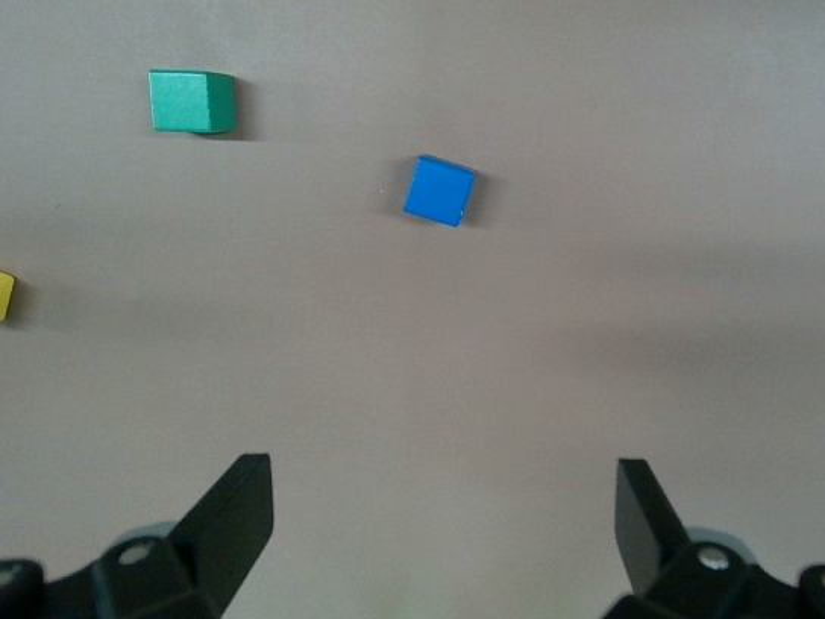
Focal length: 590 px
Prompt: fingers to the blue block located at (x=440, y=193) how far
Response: 14.3 inches

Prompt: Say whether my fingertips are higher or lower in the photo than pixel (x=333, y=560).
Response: higher

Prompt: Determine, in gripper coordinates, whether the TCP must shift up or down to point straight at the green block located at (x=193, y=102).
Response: up

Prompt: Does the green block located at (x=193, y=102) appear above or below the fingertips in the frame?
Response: above

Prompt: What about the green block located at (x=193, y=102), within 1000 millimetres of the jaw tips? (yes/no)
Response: yes

